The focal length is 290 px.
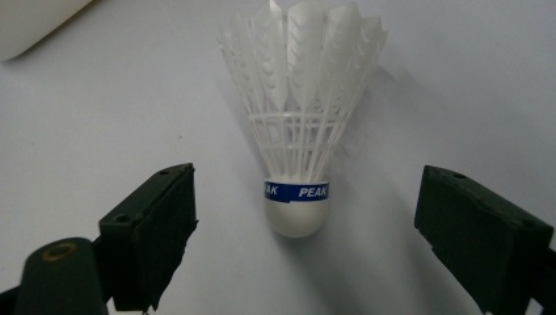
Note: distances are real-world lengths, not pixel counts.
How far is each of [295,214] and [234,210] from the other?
3.9cm

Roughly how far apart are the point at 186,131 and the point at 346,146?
8.3 centimetres

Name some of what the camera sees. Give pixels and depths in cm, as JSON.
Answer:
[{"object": "shuttlecock", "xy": [298, 124], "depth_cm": 8.6}]

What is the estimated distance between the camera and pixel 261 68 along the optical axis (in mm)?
84

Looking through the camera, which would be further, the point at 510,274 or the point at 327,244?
the point at 327,244

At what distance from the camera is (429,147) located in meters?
0.120

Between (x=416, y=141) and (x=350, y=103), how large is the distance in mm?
52

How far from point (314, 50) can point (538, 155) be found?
0.328ft

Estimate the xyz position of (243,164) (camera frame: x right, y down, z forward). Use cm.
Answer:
(-1.6, 0.3, 13.9)

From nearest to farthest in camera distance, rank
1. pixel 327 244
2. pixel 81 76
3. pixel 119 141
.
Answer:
pixel 327 244 < pixel 119 141 < pixel 81 76

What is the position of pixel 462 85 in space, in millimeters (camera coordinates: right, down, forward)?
(81, -32, 123)

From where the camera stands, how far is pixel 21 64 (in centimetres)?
19.7

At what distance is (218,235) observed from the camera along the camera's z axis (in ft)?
0.436

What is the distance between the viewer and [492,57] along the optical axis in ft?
0.405

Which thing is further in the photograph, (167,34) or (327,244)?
(167,34)

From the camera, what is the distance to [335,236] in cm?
12.0

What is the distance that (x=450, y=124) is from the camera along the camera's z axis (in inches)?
4.75

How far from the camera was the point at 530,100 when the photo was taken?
0.116 metres
